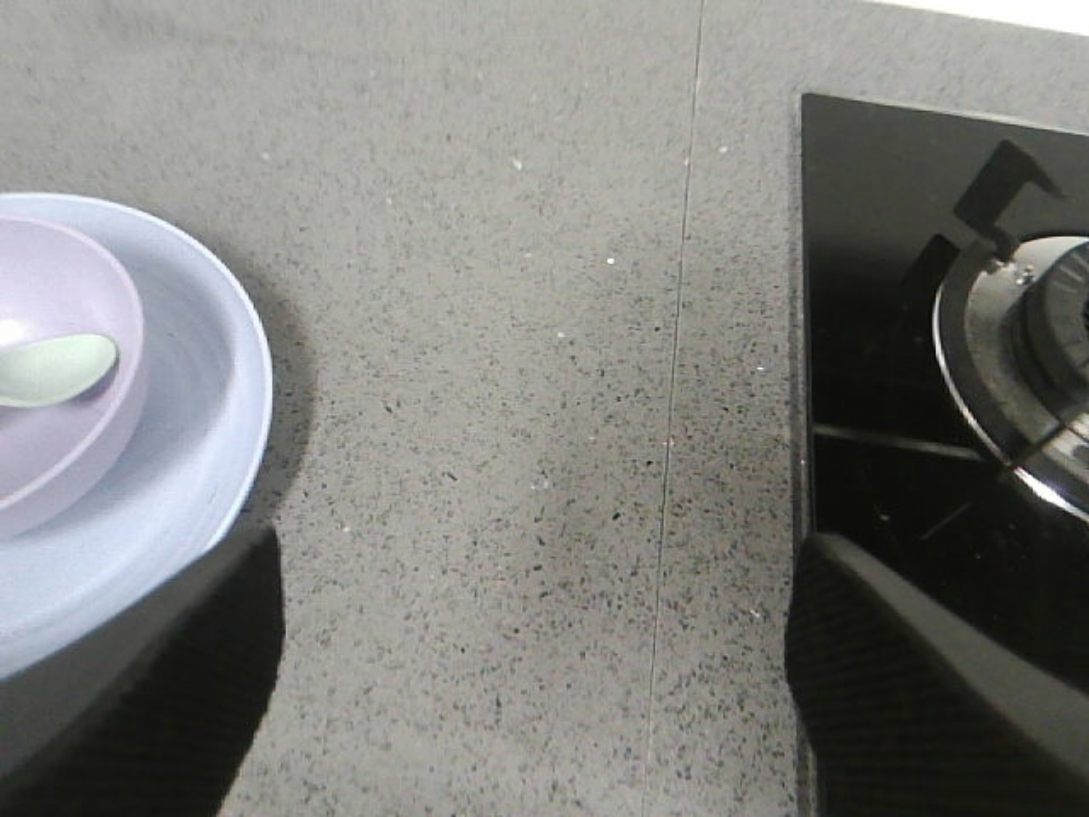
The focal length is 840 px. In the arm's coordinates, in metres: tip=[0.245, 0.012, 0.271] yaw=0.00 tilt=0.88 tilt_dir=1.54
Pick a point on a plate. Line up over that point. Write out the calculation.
Plate: pixel (167, 501)
Spot straight below the gripper: (504, 749)
Offset right in the image ≈ -0.135 m
Offset up in the image ≈ 0.087 m
Image right, in the arm's axes = (cos(yaw), sin(yaw)) = (cos(0.00), sin(0.00)) = (1.000, 0.000)
Image up, in the arm's axes = (-sin(yaw), cos(yaw)) = (0.000, 1.000)
Move = offset right × image right + offset up × image up = -0.135 × (1.000, 0.000) + 0.087 × (0.000, 1.000) = (-0.135, 0.087) m
Target = tip + move = (0.245, 0.012) + (-0.135, 0.087) = (0.110, 0.099) m
Distance to move = √((-0.135)² + 0.087²) = 0.161 m
Lined up before the move (within 0.02 m)? 0.161 ≥ 0.02, so no
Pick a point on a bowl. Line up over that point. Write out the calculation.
Bowl: pixel (62, 285)
Spot straight below the gripper: (504, 749)
Offset right in the image ≈ -0.188 m
Offset up in the image ≈ 0.169 m
Image right, in the arm's axes = (cos(yaw), sin(yaw)) = (cos(0.00), sin(0.00)) = (1.000, 0.000)
Image up, in the arm's axes = (-sin(yaw), cos(yaw)) = (0.000, 1.000)
Move = offset right × image right + offset up × image up = -0.188 × (1.000, 0.000) + 0.169 × (0.000, 1.000) = (-0.188, 0.169) m
Target = tip + move = (0.245, 0.012) + (-0.188, 0.169) = (0.057, 0.181) m
Distance to move = √((-0.188)² + 0.169²) = 0.253 m
Lined up before the move (within 0.02 m)? 0.253 ≥ 0.02, so no
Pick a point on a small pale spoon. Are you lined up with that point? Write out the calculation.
Small pale spoon: pixel (43, 373)
Spot straight below the gripper: (504, 749)
Offset right in the image ≈ -0.189 m
Offset up in the image ≈ 0.132 m
Image right, in the arm's axes = (cos(yaw), sin(yaw)) = (cos(0.00), sin(0.00)) = (1.000, 0.000)
Image up, in the arm's axes = (-sin(yaw), cos(yaw)) = (0.000, 1.000)
Move = offset right × image right + offset up × image up = -0.189 × (1.000, 0.000) + 0.132 × (0.000, 1.000) = (-0.189, 0.132) m
Target = tip + move = (0.245, 0.012) + (-0.189, 0.132) = (0.056, 0.144) m
Distance to move = √((-0.189)² + 0.132²) = 0.231 m
Lined up (within 0.02 m)? 0.231 ≥ 0.02, so no
